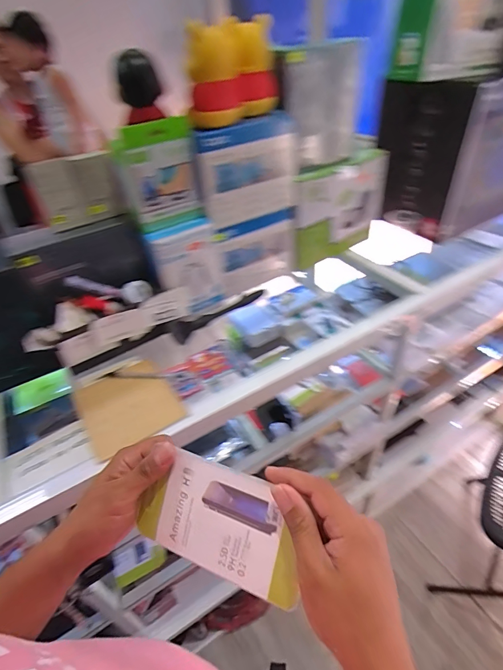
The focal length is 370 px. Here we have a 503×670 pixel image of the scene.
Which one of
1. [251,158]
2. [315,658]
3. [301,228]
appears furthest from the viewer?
[315,658]

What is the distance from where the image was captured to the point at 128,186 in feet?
1.838

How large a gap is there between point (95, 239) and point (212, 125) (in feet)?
0.856

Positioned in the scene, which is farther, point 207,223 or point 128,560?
point 128,560

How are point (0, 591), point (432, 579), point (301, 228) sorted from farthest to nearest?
point (432, 579)
point (301, 228)
point (0, 591)

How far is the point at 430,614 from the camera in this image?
3.823ft

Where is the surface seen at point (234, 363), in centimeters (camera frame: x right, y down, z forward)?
(-4.5, 7.5, 96.8)

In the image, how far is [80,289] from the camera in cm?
57.7

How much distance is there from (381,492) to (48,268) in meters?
1.459

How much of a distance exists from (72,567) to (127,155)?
49.9 centimetres

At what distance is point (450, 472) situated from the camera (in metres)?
1.534

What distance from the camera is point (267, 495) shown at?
1.013 feet

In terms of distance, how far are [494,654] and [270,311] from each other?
1173mm

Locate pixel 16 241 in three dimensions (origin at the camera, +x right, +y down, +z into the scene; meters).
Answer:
(-0.364, -0.145, 0.565)

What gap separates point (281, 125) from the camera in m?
0.645

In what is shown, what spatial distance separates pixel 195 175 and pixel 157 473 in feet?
1.510

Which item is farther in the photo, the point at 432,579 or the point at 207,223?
the point at 432,579

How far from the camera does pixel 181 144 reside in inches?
21.84

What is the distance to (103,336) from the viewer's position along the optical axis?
1.987ft

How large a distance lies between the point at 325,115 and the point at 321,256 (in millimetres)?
580

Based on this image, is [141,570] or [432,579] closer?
[141,570]

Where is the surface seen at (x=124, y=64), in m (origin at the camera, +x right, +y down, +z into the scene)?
(-0.163, -0.347, 0.468)

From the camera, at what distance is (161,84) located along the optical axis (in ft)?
1.761
